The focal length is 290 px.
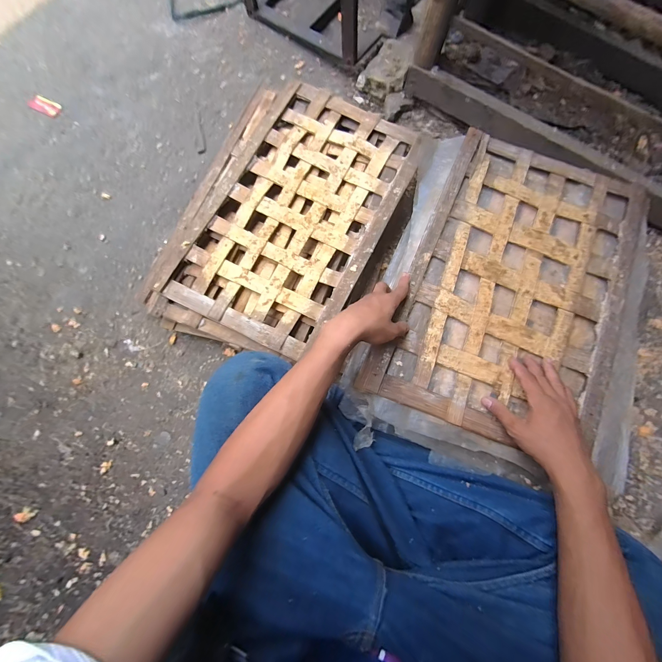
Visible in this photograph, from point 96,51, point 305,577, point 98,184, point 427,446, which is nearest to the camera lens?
point 305,577

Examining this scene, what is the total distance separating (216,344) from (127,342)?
0.600ft

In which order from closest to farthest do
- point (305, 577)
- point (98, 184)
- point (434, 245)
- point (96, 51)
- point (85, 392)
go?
1. point (305, 577)
2. point (434, 245)
3. point (85, 392)
4. point (98, 184)
5. point (96, 51)

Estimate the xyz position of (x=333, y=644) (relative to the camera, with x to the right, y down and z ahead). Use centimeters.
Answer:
(0.3, 35.1, 32.2)

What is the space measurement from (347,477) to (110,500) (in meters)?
0.435

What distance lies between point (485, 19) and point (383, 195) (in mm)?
620

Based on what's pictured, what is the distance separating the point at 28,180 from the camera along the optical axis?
66.8 cm

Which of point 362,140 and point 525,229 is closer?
point 525,229

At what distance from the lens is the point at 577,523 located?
1.026 ft

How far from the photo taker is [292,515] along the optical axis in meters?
0.348

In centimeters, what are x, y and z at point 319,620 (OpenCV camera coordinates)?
(-1.3, 32.6, 32.4)

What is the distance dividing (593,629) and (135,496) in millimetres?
637

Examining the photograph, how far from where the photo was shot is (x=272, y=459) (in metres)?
0.308

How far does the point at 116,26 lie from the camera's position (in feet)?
2.565

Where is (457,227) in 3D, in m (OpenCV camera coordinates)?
(0.222, -0.181, 0.504)

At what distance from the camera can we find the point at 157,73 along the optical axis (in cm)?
75.2

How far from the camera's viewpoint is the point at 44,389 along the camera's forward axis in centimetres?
55.6

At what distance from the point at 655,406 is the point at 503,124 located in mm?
650

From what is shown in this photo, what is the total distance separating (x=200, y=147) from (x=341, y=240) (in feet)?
1.510

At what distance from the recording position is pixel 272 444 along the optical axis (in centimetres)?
31.0

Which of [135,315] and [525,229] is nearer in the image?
[525,229]

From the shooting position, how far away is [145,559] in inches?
8.88
